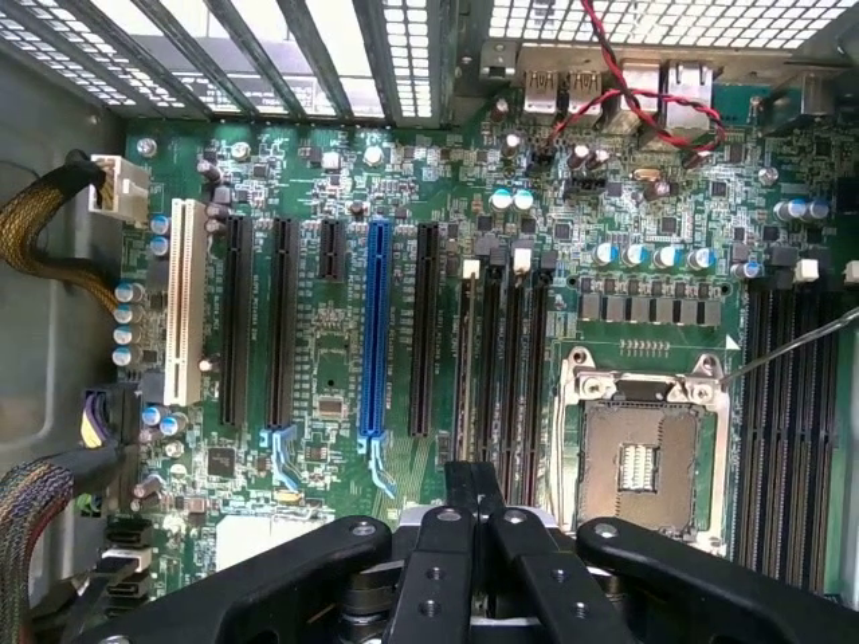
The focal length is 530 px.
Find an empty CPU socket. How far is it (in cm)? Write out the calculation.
Pixel: (646, 456)
Edges: (582, 463), (694, 470)
Size in pixels = sqrt((694 - 582)**2 + (470 - 463)**2) = 112 px
True size ~ 4.9 cm
Distance = focal length * true size / size in pixels = 530 * 4.9 / 112 = 23.2 cm
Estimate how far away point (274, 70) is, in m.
0.182
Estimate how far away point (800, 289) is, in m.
0.216
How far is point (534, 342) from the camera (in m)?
0.225
